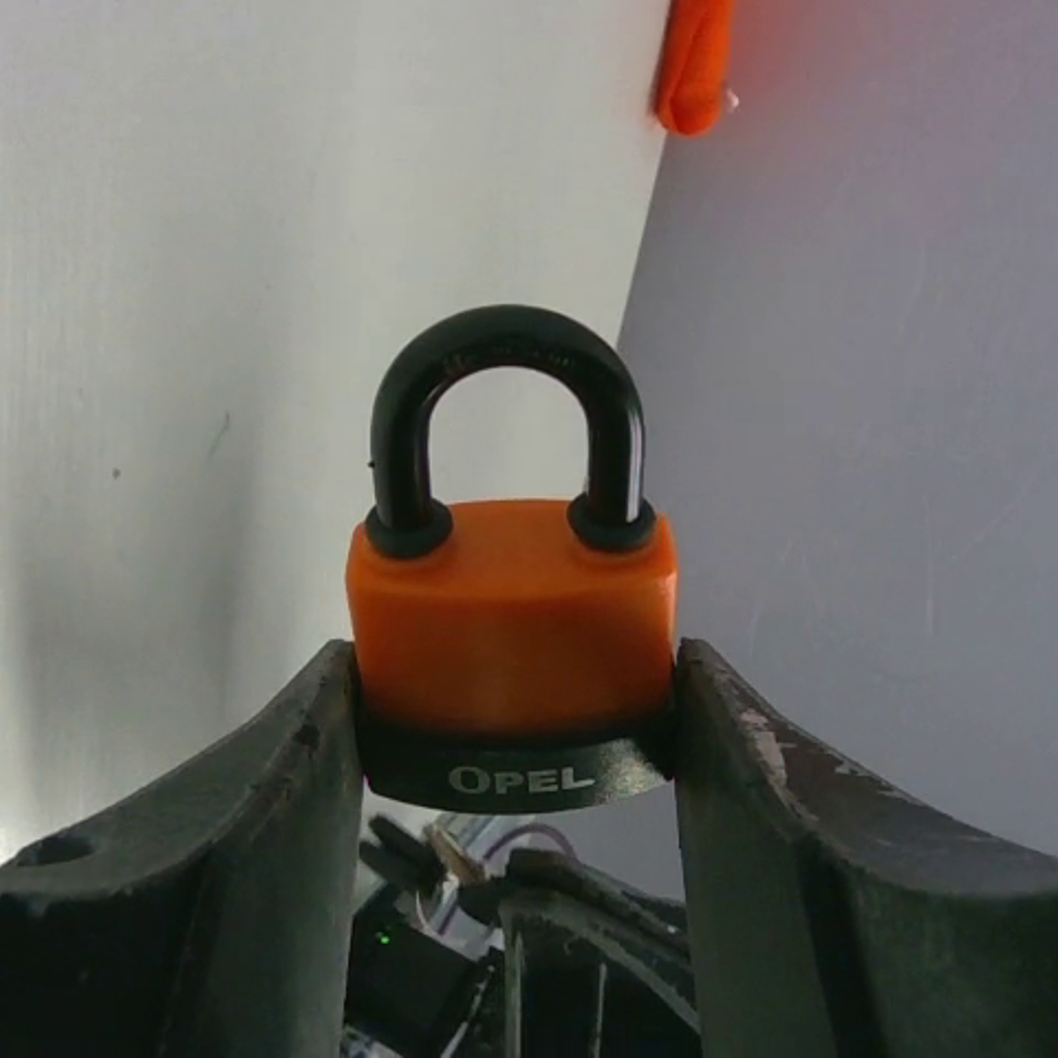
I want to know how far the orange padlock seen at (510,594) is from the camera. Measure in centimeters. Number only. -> 11.5
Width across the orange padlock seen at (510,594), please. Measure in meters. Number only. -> 0.041
